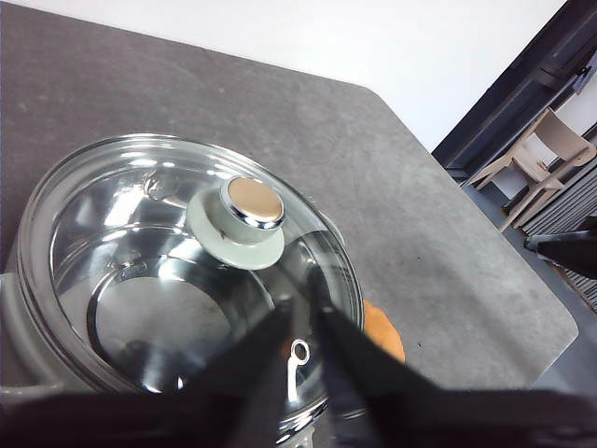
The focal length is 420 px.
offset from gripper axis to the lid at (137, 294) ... 14.7 centimeters to the left and 11.5 centimeters down
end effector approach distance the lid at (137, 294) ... 21.9 centimeters
